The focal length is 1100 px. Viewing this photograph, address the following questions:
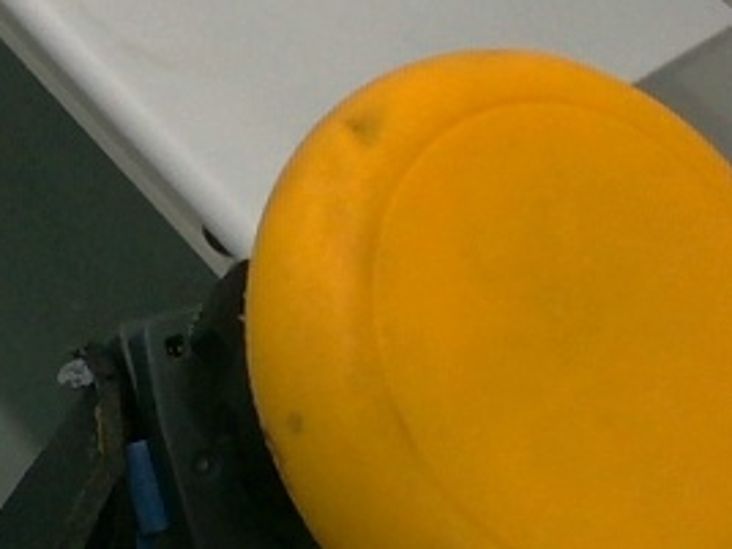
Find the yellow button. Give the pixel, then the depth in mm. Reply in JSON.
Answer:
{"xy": [539, 367], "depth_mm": 64}

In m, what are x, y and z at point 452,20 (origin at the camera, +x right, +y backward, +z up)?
(0.050, -0.653, 0.154)

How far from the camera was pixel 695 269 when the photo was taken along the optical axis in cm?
6.9

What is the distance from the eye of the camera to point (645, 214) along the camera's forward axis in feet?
0.227

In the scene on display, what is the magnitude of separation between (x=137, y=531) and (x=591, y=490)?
1.39 inches

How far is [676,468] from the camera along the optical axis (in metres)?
0.066

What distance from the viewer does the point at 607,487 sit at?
0.064 m

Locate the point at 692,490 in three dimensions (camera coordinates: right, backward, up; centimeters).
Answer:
(1.8, -6.6, -1.2)

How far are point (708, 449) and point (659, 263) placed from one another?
0.037ft

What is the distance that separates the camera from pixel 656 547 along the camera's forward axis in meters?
0.065

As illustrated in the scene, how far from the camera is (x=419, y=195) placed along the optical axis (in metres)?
0.063

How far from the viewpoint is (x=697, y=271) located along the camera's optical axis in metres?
0.070

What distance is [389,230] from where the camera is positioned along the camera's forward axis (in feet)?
0.203
